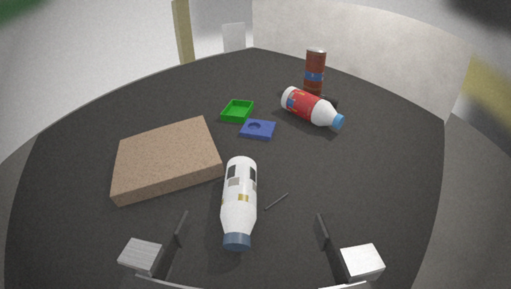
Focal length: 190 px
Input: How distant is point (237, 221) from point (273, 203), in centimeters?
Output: 7 cm
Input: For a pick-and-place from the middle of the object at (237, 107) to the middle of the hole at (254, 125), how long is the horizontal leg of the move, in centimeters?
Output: 8 cm
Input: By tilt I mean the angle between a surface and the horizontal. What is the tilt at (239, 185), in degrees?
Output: 4 degrees
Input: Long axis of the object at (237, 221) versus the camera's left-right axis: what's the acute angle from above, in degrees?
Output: 90 degrees
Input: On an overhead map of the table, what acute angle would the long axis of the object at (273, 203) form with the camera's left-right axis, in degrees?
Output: 37 degrees
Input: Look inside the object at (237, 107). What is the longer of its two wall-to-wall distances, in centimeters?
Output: 7 cm
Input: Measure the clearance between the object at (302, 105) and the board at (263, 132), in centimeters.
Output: 5 cm
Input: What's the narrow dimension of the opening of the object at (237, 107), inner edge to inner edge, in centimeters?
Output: 5 cm
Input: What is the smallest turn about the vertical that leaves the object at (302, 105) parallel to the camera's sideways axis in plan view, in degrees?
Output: 49 degrees
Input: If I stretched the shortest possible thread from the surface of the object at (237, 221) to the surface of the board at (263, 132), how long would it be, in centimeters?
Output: 9 cm
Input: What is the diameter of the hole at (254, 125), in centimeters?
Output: 3 cm
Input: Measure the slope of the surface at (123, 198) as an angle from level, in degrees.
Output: 90 degrees
